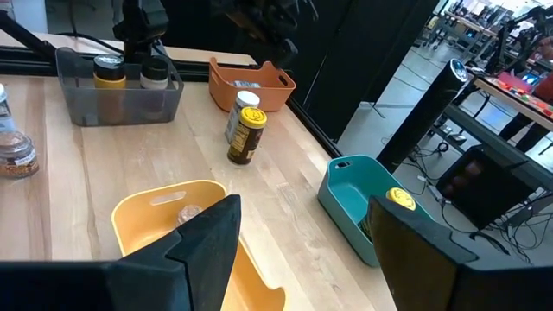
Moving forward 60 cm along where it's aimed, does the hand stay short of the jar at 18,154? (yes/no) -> No
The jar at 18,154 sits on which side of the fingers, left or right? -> Left
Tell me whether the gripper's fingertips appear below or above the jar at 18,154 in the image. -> Below
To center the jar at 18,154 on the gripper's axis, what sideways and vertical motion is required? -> 34.9 cm to the left, 6.7 cm down
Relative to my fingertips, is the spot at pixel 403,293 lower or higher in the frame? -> Lower
